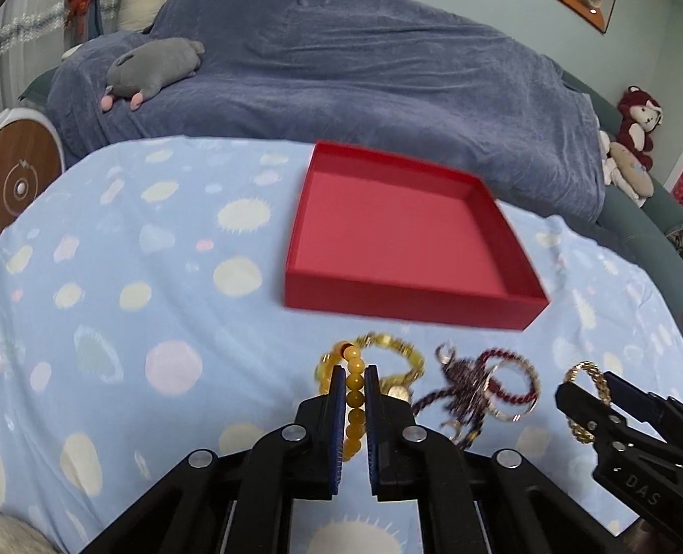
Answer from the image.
pixel (538, 389) depth value: 22.7 centimeters
pixel (571, 411) / pixel (363, 247) distance: 24.6 centimeters
pixel (130, 202) distance from lens: 31.4 centimeters
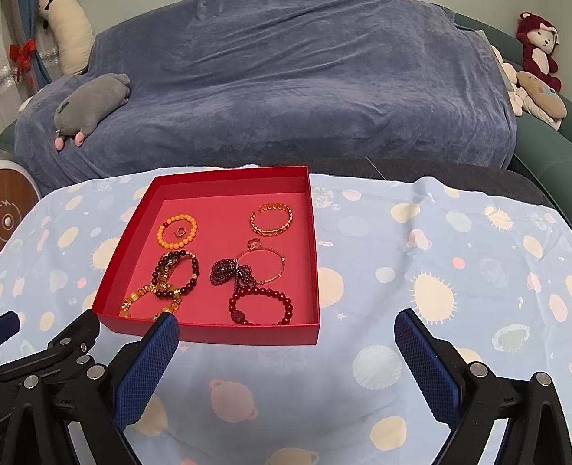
pixel (379, 138) depth value: 84.5 centimeters
pixel (208, 202) / pixel (396, 303) distance: 30.1 centimeters
pixel (254, 463) distance from lens: 16.7 centimeters
